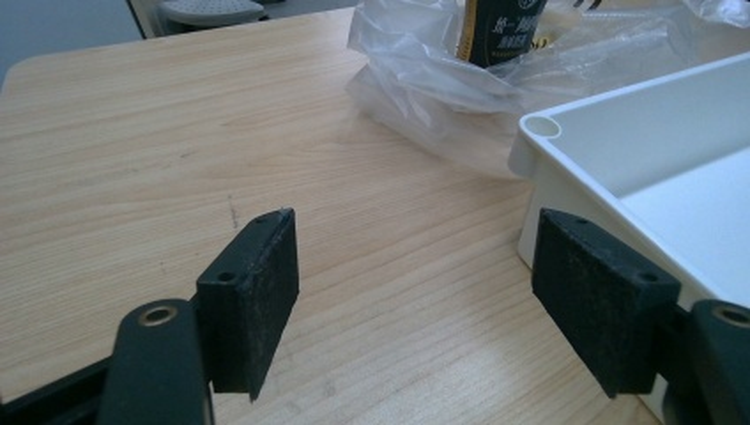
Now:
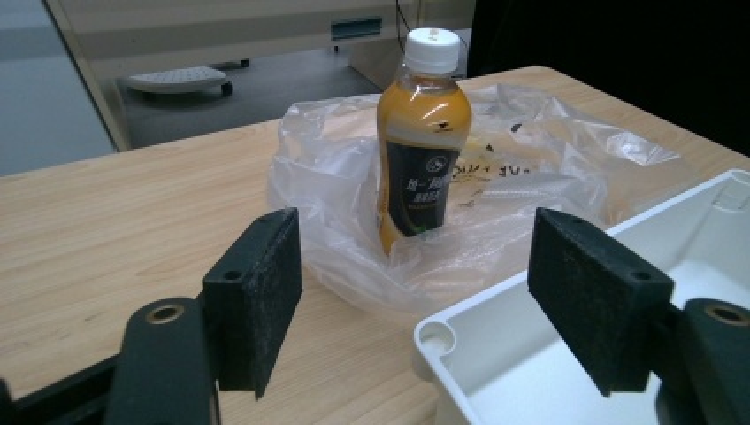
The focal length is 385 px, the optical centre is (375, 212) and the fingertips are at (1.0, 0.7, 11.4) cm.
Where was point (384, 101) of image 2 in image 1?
out of view
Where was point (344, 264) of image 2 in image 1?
[438, 82]
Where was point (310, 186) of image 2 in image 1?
[401, 22]
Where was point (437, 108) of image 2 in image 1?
out of view
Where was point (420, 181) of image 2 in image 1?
[509, 20]
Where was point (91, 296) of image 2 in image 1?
[183, 139]
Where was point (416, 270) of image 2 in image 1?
[514, 77]
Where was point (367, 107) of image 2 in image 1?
out of view
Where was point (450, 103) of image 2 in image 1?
out of view
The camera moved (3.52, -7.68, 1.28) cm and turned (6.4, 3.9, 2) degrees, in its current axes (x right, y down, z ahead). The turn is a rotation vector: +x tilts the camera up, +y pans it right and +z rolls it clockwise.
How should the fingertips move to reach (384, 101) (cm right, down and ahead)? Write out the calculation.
Match in image 1: out of view, so can't triangulate
Estimated depth ≈ 23.0 cm
Right of the camera = (x − centre x) × depth / focal length = (384 − 375) × 23.0 / 385 = 0.5 cm
Down from the camera = (y − centre y) × depth / focal length = (101 − 212) × 23.0 / 385 = -6.6 cm
Offset = (right, down, depth) − fingertips = (0.5, -6.6, 23.0) − (1.0, 0.7, 11.4) = (-0.5, -7.3, 11.6) cm
Between the fingers? no
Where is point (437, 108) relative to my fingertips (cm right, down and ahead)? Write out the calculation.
Match in image 1: out of view, so can't triangulate
Estimated depth ≈ 21.7 cm
Right of the camera = (x − centre x) × depth / focal length = (437 − 375) × 21.7 / 385 = 3.5 cm
Down from the camera = (y − centre y) × depth / focal length = (108 − 212) × 21.7 / 385 = -5.9 cm
Offset = (right, down, depth) − fingertips = (3.5, -5.9, 21.7) − (1.0, 0.7, 11.4) = (2.5, -6.6, 10.3) cm
Between the fingers? no
